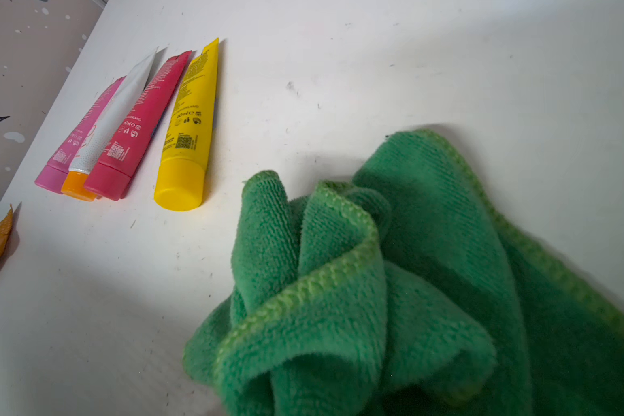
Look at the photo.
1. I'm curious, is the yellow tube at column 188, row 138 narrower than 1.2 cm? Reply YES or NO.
NO.
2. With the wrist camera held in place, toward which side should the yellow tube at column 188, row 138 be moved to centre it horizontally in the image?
right
